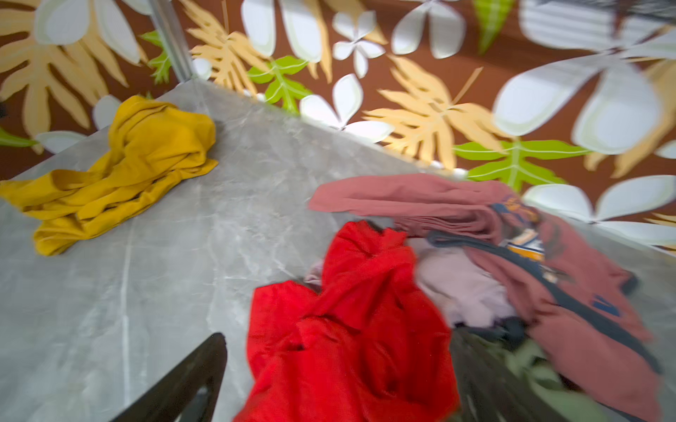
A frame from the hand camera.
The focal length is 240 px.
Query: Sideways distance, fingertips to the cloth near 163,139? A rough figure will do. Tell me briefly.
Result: Around 268 millimeters to the left.
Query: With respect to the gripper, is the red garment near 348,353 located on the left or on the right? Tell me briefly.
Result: Looks like right.
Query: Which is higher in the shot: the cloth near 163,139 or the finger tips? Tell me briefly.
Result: In the shot, the cloth near 163,139 appears higher than the finger tips.
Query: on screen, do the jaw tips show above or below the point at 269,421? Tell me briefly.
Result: In the 2D image, the jaw tips are above the point at 269,421.
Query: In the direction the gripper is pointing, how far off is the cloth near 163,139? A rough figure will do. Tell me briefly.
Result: 319 millimeters or so.
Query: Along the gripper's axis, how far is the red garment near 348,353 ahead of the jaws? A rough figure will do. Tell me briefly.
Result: Something like 67 millimeters.
